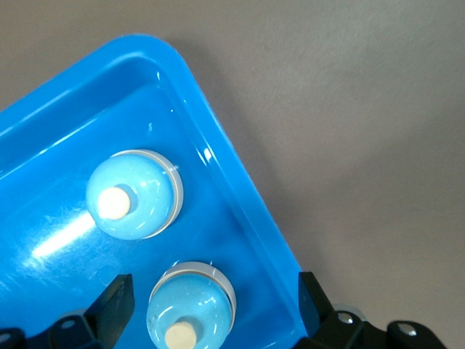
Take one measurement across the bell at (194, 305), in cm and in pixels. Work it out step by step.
Physical size ≈ 6.1 cm
Opposite edges: (148, 305), (236, 305)
Apparent size = 236 - 148 = 88 px
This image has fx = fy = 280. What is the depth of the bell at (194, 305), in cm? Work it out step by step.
Distance = focal length × physical size / apparent size = 280 × 6.1 / 88 = 19.4 cm
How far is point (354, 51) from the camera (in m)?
0.192
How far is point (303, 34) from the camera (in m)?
0.194
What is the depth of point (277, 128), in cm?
20.1
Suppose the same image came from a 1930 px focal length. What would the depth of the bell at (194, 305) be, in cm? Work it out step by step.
Distance = focal length × physical size / apparent size = 1930 × 6.1 / 88 = 133.8 cm
